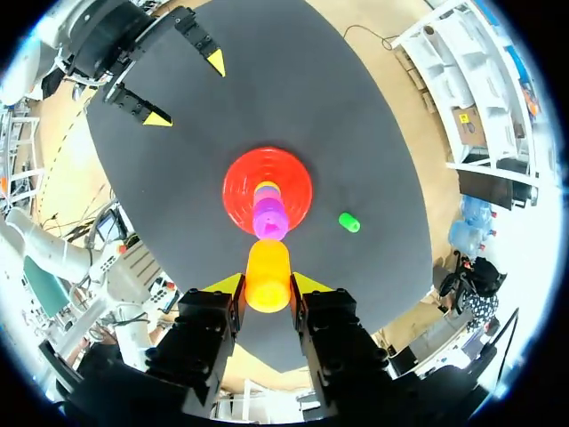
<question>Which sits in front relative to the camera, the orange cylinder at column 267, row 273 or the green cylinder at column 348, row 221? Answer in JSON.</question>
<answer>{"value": "orange cylinder"}</answer>
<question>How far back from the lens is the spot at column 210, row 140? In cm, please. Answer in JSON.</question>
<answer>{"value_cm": 34}</answer>
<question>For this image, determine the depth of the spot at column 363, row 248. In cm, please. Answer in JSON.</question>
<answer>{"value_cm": 40}</answer>
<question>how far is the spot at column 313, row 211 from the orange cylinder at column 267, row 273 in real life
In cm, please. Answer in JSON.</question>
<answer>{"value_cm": 29}</answer>
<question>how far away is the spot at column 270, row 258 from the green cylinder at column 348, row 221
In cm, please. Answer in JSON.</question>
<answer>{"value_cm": 28}</answer>
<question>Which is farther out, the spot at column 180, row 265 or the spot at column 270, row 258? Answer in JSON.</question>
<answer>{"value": "spot at column 180, row 265"}</answer>
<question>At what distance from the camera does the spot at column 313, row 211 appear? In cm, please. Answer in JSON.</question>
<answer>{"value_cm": 38}</answer>
